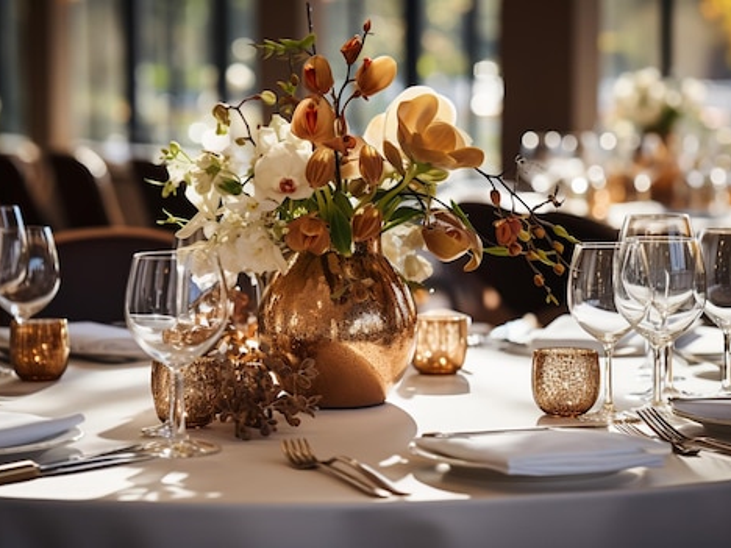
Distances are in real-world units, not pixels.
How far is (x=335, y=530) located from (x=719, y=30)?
612cm

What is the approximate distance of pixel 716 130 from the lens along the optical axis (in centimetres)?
650

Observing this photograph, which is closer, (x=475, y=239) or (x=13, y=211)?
(x=475, y=239)

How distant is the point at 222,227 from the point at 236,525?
1.86 ft

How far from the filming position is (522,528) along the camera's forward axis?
4.12 feet

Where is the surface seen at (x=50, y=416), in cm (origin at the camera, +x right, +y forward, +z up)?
(-38, 171, -17)

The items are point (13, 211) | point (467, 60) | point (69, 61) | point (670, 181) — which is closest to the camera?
point (13, 211)

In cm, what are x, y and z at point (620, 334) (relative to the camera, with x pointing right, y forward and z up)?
(31, 172, -7)

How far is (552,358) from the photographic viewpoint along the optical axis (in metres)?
1.71

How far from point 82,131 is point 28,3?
1.15 metres

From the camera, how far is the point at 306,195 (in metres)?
1.68

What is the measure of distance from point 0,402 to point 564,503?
2.76 ft

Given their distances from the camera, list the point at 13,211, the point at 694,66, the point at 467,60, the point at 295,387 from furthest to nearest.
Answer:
the point at 467,60
the point at 694,66
the point at 13,211
the point at 295,387

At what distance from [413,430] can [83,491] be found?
0.44 m

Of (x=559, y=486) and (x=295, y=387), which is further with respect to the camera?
(x=295, y=387)

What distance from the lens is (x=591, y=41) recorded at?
24.6ft

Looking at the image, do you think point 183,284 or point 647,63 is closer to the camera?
point 183,284

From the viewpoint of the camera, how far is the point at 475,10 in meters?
8.79

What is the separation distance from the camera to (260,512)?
1234 millimetres

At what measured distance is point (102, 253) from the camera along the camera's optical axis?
2956mm

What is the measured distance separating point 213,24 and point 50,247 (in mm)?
8765

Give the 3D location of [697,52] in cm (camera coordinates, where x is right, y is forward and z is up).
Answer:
(167, 711, 112)

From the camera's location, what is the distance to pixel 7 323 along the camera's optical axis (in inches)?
127
